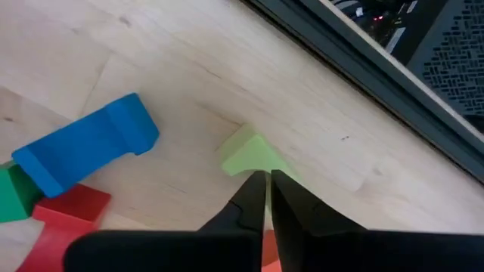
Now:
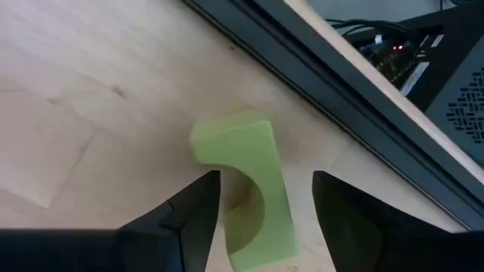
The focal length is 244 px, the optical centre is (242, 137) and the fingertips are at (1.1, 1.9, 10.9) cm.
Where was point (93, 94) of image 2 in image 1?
[105, 24]
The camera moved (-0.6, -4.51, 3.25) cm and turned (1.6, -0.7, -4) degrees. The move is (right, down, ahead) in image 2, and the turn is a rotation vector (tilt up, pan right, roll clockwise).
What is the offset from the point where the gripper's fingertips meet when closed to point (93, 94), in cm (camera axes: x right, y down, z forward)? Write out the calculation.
Same point in image 1: (105, 24)
Lens distortion: small
With the camera's turn undone = (105, 24) rotated by (-1.6, 0.7, 4) degrees = (118, 24)
Parallax in y = 24 - 94 = -70 px
Pixels from centre = 24 - 137 = -113 px
Depth = (focal length · move down - pixels from centre · move ahead) / parallax = (244 · (-4.51) - (-113) · 3.25) / (-70) = (-1100.44 - (-367.25)) / (-70) = -733.19 / (-70) = 10.5 cm
Right of the camera = (x - centre x) · depth / focal length = (93 - 242) · 10.5 / 244 = -6.4 cm
Down from the camera = (y - centre y) · depth / focal length = (94 - 137) · 10.5 / 244 = -1.9 cm
Offset = (right, down, depth) - fingertips = (-6.4, -1.9, 10.5) - (1.1, 1.9, 10.9) = (-7.5, -3.8, -0.4) cm
Would closing now pinch that exact spot? no
